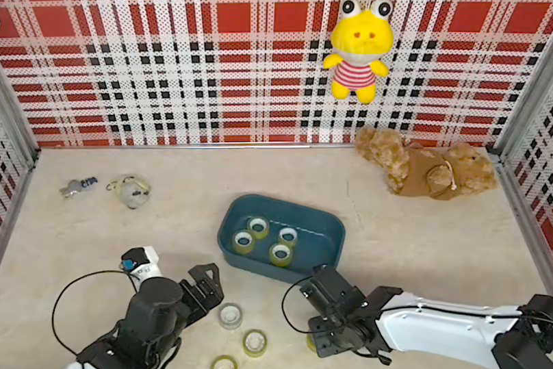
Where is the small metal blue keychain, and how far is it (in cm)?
(74, 187), 113.2 cm
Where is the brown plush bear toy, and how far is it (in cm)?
(457, 172), 107.9 cm
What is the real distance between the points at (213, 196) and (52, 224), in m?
0.359
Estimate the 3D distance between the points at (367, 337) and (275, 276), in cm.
36.4
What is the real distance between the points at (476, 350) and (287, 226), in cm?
58.1
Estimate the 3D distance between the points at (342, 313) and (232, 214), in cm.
39.5
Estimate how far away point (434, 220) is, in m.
1.109
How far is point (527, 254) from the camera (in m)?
1.054
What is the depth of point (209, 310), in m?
0.763
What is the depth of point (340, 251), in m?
0.981
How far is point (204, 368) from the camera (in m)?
0.895
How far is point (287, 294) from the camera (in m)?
0.797
